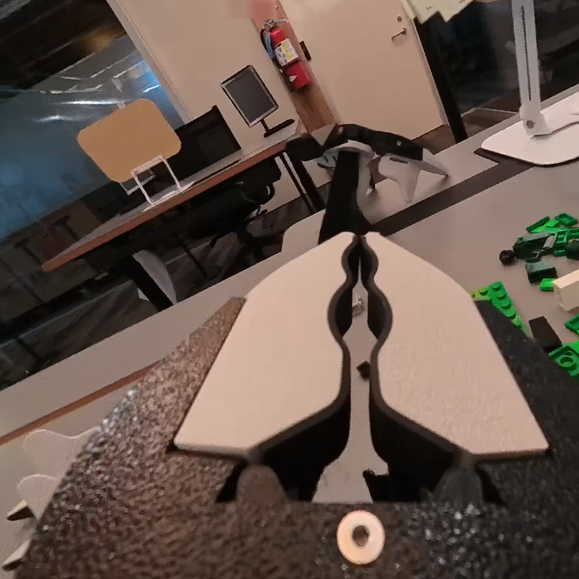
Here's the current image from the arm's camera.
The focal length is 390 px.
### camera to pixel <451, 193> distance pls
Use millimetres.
~382 millimetres

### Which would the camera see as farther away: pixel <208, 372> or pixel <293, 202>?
pixel <293, 202>

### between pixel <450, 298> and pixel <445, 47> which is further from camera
pixel <445, 47>

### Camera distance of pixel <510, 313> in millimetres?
~196 millimetres

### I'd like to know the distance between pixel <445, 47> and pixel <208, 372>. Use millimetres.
~4232 millimetres

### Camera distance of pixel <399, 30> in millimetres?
~3194 millimetres

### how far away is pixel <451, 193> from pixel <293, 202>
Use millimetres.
~3637 millimetres

